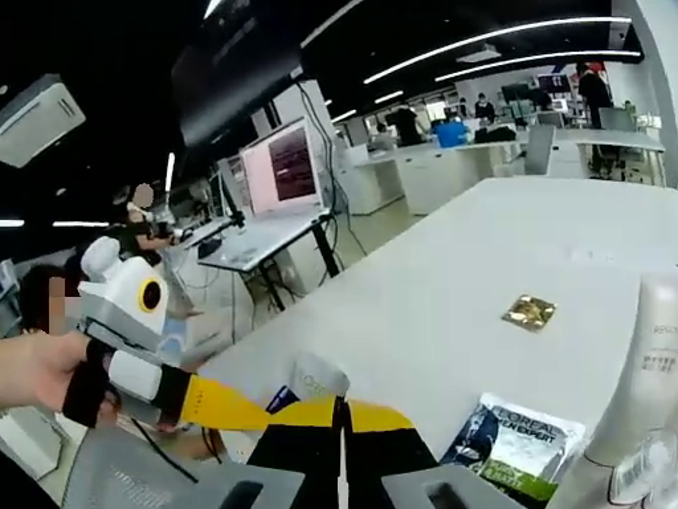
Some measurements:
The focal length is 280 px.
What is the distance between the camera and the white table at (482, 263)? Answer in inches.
18.6
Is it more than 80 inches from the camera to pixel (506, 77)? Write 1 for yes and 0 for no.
1
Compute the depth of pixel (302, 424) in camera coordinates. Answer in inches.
3.1
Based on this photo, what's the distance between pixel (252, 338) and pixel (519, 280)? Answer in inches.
19.4
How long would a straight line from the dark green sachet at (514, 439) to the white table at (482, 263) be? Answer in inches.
13.9
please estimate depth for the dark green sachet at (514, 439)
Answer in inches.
6.8
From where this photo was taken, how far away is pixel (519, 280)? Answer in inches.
15.1
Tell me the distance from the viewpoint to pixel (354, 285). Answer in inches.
22.4
